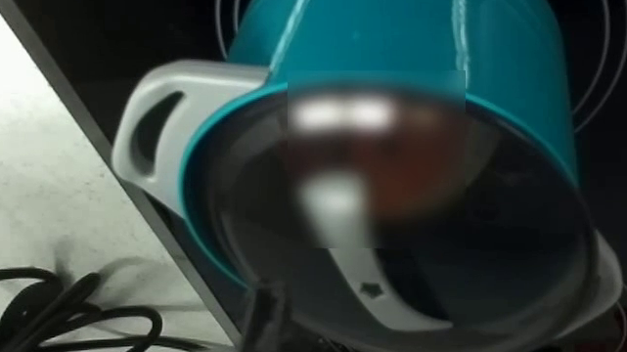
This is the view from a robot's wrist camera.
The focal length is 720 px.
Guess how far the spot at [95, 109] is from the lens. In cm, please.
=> 30.6
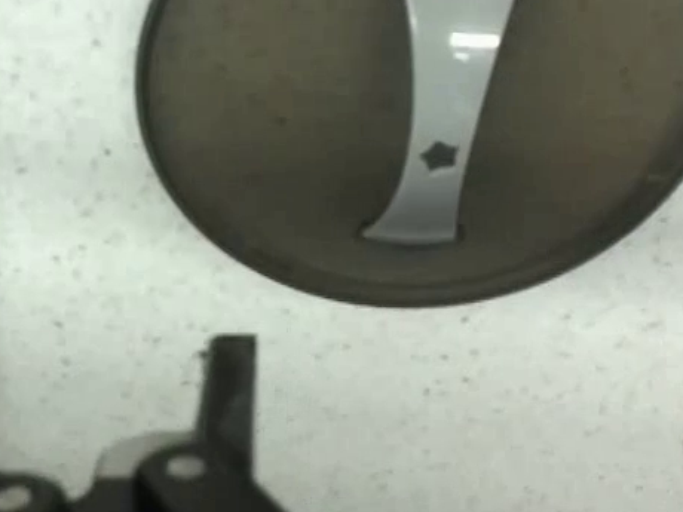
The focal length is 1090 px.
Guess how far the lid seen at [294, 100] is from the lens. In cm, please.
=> 20.0
